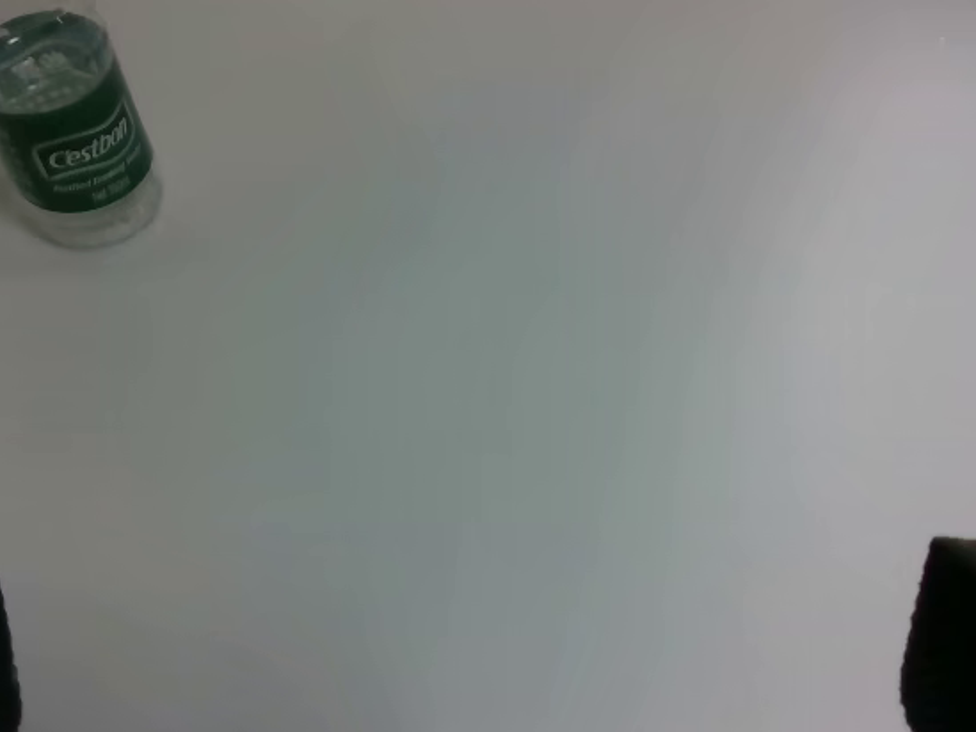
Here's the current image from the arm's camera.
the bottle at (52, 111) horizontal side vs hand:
Left.
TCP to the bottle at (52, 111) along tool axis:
11.2 inches.
